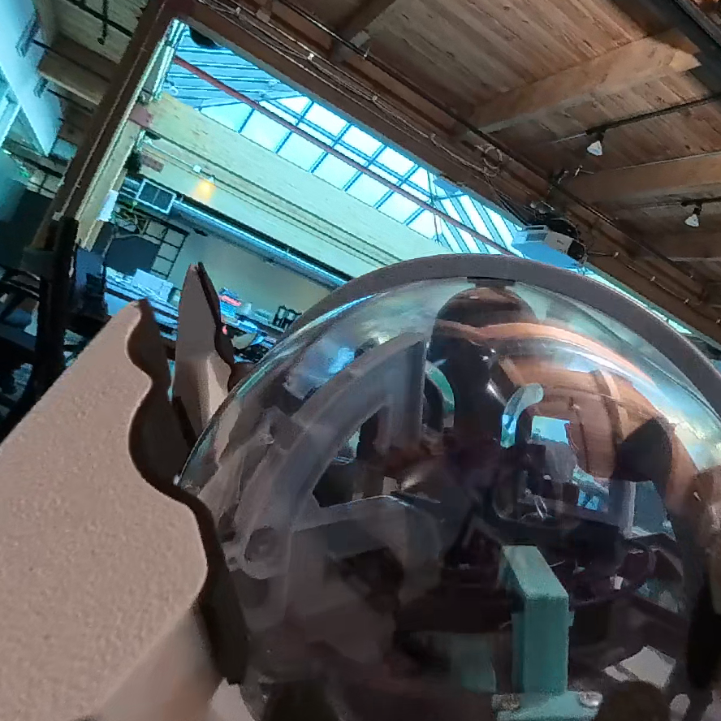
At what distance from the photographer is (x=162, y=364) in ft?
0.40

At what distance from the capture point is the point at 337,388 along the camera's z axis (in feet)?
0.54

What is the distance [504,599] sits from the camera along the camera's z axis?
0.452 ft

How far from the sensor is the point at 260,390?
0.586 feet

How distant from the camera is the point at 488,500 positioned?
145 mm

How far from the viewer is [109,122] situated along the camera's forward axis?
4995mm

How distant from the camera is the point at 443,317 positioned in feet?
0.53

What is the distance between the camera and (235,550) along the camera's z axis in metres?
0.16

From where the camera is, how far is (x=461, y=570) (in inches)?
5.57
